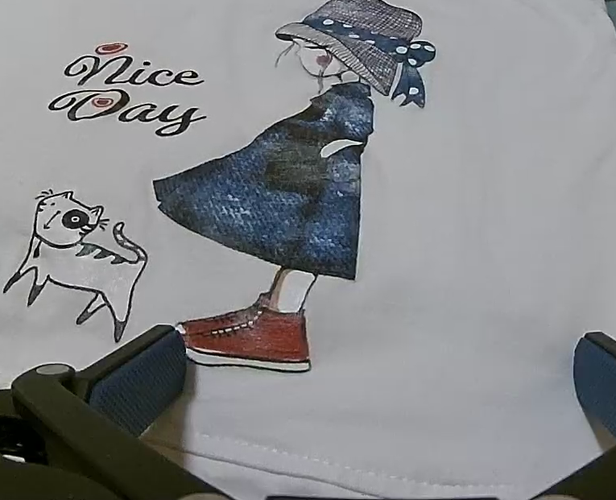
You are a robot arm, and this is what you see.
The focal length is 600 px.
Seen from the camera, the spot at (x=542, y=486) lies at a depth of 12.1 cm.
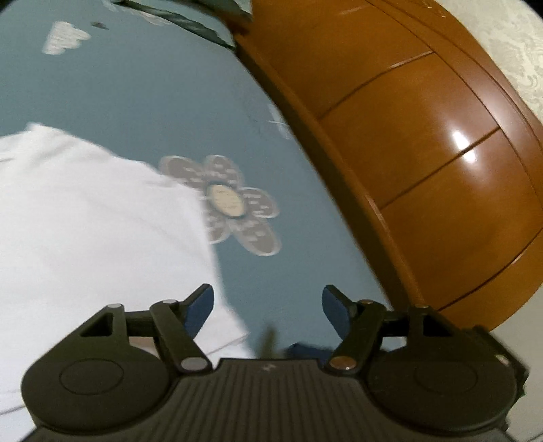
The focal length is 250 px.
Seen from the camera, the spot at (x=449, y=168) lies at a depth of 40.3 cm.
